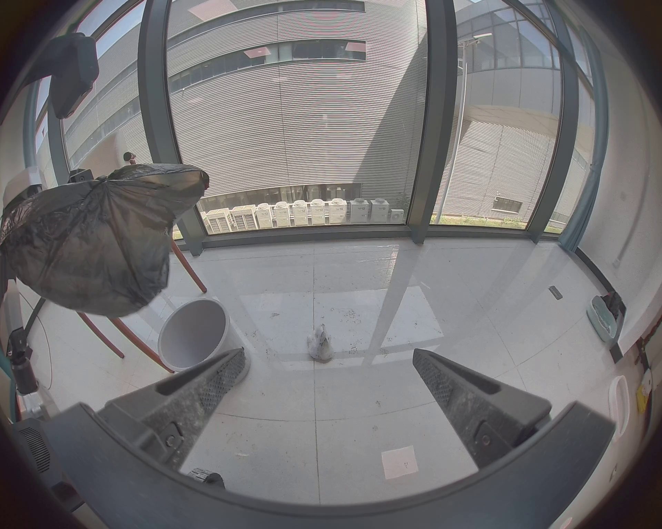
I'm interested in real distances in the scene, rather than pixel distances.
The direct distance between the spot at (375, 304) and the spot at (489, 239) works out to 125.5 centimetres.
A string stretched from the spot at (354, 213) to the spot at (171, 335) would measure 109.6 centimetres.
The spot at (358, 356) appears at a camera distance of 57.6 centimetres.
